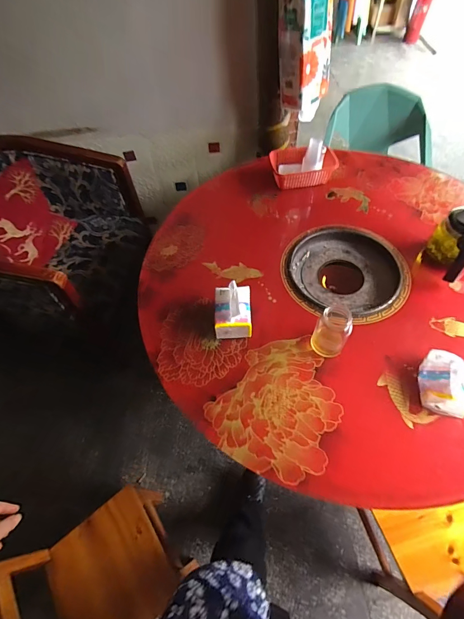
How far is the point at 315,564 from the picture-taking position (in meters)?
1.123

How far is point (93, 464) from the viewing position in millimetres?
1285

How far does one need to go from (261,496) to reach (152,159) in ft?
4.819

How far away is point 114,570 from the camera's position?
34.01 inches

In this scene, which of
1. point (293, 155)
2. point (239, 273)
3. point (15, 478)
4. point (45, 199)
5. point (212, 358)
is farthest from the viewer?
point (45, 199)

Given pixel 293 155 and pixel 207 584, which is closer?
pixel 207 584

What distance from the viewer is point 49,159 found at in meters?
1.397

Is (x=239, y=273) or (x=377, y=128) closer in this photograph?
(x=239, y=273)

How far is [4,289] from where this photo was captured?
1.039 meters

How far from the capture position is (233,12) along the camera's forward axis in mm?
1057

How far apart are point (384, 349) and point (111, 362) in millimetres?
1078

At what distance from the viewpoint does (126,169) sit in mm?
1394

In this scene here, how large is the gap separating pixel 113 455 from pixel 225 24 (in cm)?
157.5

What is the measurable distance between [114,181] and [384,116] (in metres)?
1.284

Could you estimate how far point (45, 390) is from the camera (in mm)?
1423

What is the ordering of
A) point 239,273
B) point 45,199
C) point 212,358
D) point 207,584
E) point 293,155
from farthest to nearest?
point 45,199, point 293,155, point 239,273, point 212,358, point 207,584

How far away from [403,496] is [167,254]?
0.843 m

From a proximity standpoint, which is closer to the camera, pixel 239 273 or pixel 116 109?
pixel 239 273

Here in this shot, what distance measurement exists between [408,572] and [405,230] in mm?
952

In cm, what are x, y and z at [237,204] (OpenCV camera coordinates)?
(1.9, -37.6, 119.3)

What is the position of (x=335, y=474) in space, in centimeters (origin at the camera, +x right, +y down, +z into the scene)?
(21.2, 33.7, 67.9)

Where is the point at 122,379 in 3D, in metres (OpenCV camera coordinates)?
(-0.459, 0.295, 1.396)

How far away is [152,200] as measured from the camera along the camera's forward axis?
1.662 m
